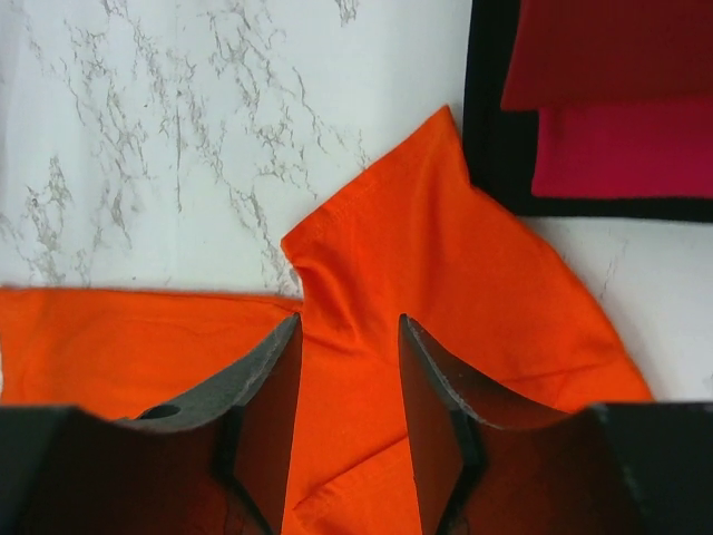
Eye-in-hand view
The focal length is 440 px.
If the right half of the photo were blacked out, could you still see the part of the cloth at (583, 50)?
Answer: No.
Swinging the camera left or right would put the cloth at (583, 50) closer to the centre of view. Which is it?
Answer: Right.
